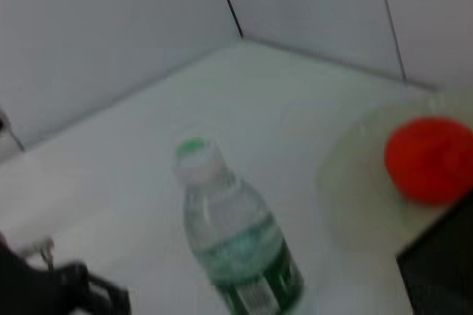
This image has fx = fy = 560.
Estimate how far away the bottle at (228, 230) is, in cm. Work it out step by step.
Real size ≈ 5.9 cm
Edge pixels: (192, 252), (267, 207)
Size in the image = √((267 − 192)² + (252 − 207)²) = 87 px
Distance from the camera = focal length × real size / size in the image = 560 × 5.9 / 87 = 38.0 cm
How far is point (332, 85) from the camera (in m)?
0.80
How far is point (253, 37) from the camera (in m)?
0.99
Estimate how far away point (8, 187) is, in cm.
81.3
